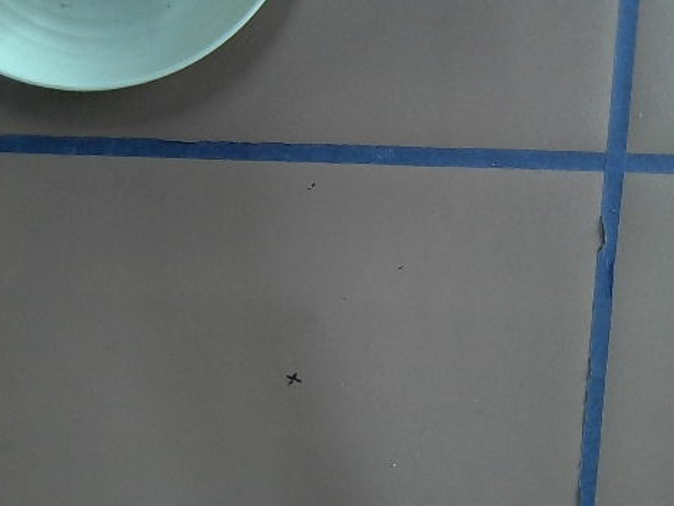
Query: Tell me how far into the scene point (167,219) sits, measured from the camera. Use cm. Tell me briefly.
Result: Point (167,219) is at a depth of 36.1 centimeters.
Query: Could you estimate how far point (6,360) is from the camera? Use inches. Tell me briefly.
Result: Looking through the camera, point (6,360) is about 14.6 inches away.
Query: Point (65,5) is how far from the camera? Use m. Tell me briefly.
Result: The camera sees point (65,5) at a depth of 0.343 meters.
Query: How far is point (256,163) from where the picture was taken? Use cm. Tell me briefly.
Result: In this image, the depth of point (256,163) is roughly 35.7 centimeters.
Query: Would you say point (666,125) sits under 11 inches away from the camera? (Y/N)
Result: N
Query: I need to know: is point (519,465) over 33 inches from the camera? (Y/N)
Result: N
